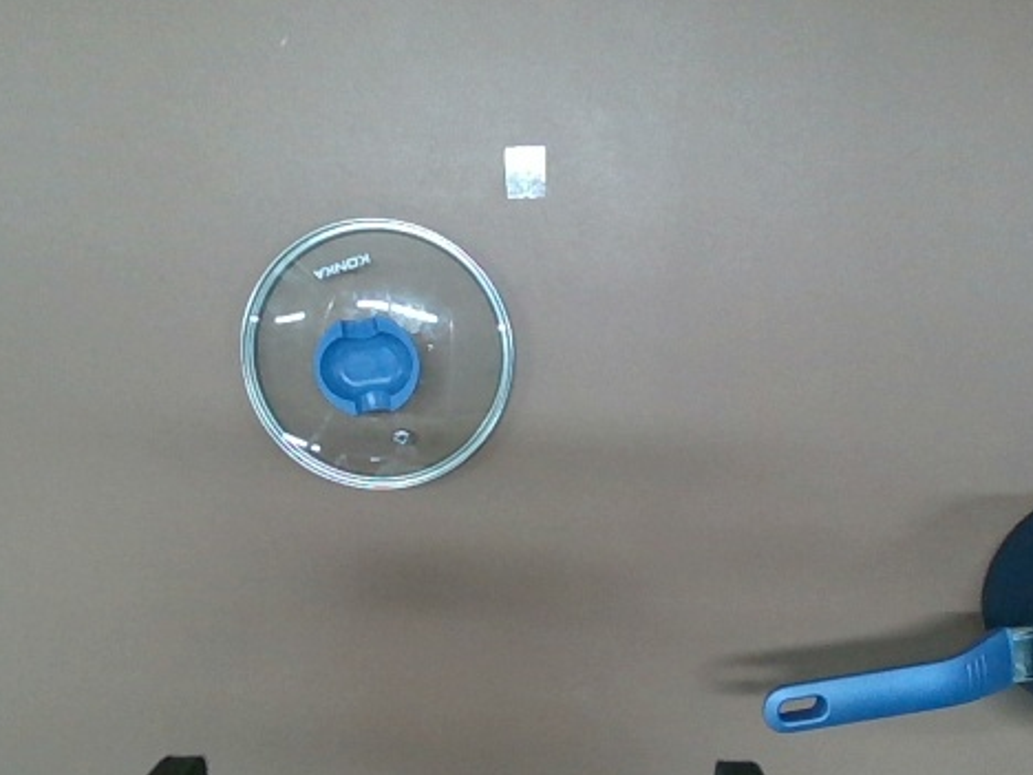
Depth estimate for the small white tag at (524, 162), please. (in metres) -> I'd estimate 0.524 metres.
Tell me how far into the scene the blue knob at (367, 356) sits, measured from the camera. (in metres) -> The camera is 0.496 metres from the blue knob at (367, 356).
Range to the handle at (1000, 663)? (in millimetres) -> 509 millimetres from the camera.
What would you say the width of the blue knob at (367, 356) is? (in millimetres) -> About 61 millimetres across.
